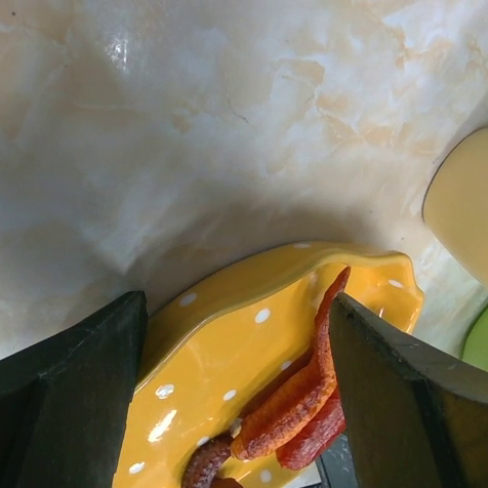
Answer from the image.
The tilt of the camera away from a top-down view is 51°.
